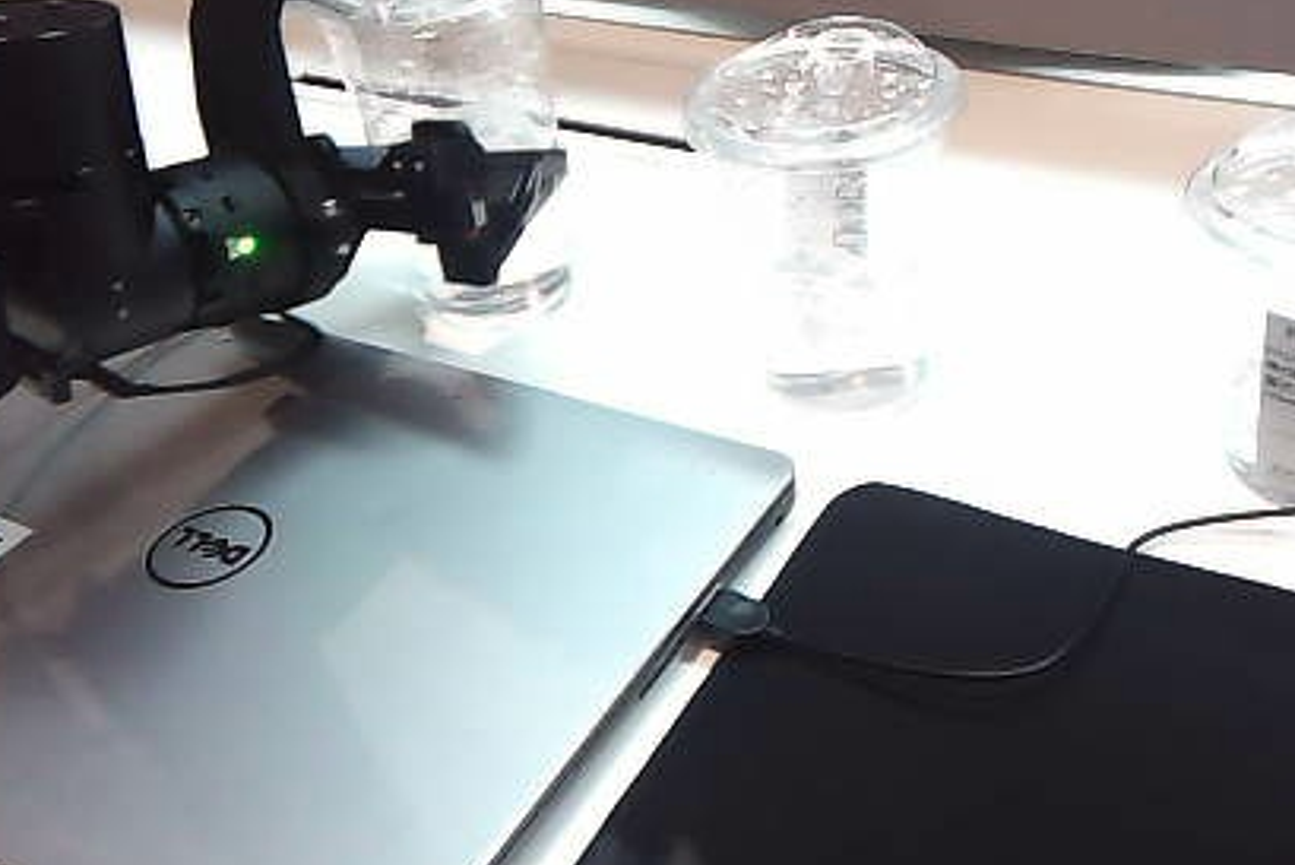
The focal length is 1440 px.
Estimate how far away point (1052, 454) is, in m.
0.509
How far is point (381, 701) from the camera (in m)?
0.413
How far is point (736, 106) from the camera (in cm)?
48.9
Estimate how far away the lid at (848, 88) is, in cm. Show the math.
Physical span ≈ 9.2 cm
Edges: (693, 100), (961, 81)
Span in the image = √((961 - 693)² + (100 - 81)²) = 269 px
Distance from the camera = focal length · physical span / span in the image = 1440 · 9.2 / 269 = 49.2 cm
